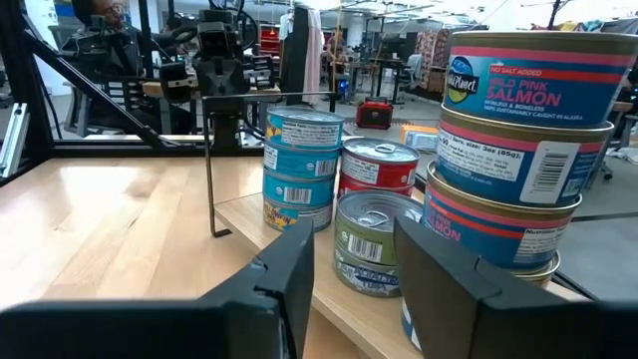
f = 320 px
How much distance separates the camera from point (x=205, y=209)? Measure in cm. Use a full sentence. Answer: Looking through the camera, point (x=205, y=209) is about 52.6 centimeters away.
Which one is more in the foreground, point (x=188, y=165) or point (x=598, y=278)? Use a full sentence. Answer: Between point (x=188, y=165) and point (x=598, y=278), the one closer to the camera is point (x=188, y=165).
I need to know which of point (x=165, y=89) and point (x=139, y=178) is farther from the camera. Use a full sentence. Answer: Of the two, point (x=165, y=89) and point (x=139, y=178), the farther is point (x=139, y=178).
Of point (x=470, y=139) and point (x=389, y=251), which has the smaller depth? Use a full sentence. Answer: Comparing point (x=470, y=139) with point (x=389, y=251), the nearer to the camera is point (x=470, y=139).
Between point (x=188, y=165) and point (x=205, y=209), what's the distance? Measure in cm. Use a full sentence. Answer: Point (x=188, y=165) and point (x=205, y=209) are 23.7 centimeters apart.
How far does point (x=389, y=251) sit from point (x=139, y=178)? Measure in cm. Use a full sentence. Answer: Taking depth into account, point (x=139, y=178) and point (x=389, y=251) are 55.3 centimeters apart.
How far do you reckon point (x=470, y=139) is from point (x=598, y=278)? Measure in cm. Use a full sentence. Answer: From point (x=470, y=139) to point (x=598, y=278) it is 240.6 centimeters.
